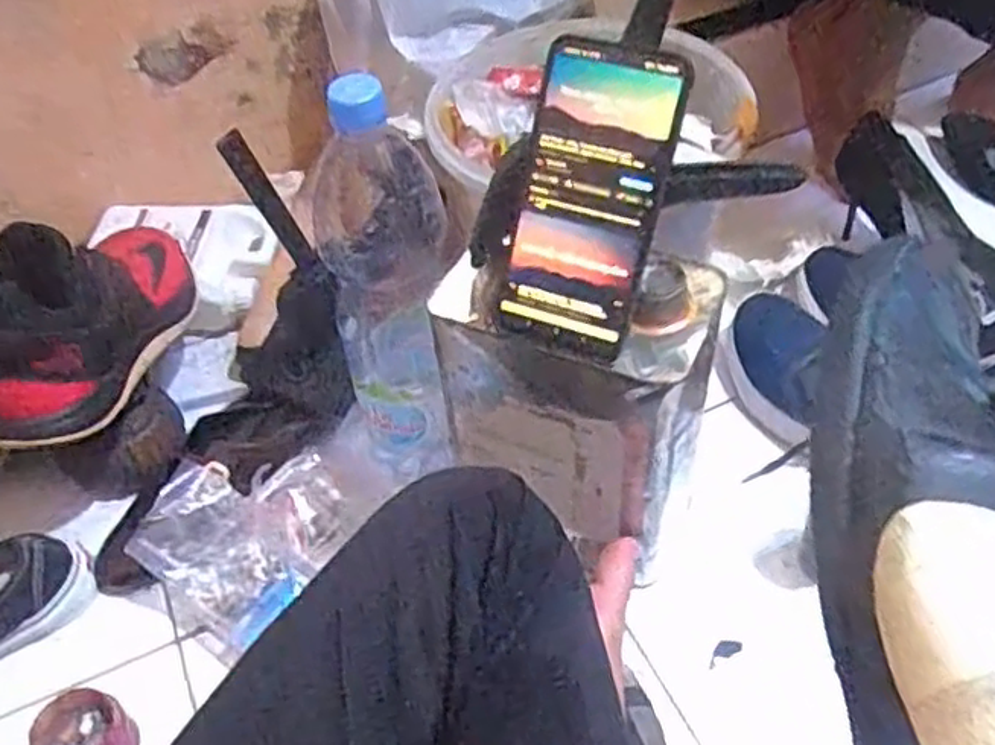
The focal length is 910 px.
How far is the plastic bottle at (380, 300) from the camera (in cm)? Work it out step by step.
Edge pixels: (339, 76), (445, 466)
Actual size across the view: about 28.6 cm
Apparent size = sqrt((445 - 339)^2 + (466 - 76)^2) = 404 px
Depth = focal length * actual size / apparent size = 910 * 28.6 / 404 = 64.4 cm
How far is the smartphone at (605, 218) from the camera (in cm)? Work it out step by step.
Edge pixels: (626, 45), (552, 346)
Actual size across the view: about 17.4 cm
Apparent size = sqrt((626 - 552)^2 + (346 - 45)^2) = 310 px
Depth = focal length * actual size / apparent size = 910 * 17.4 / 310 = 51.1 cm
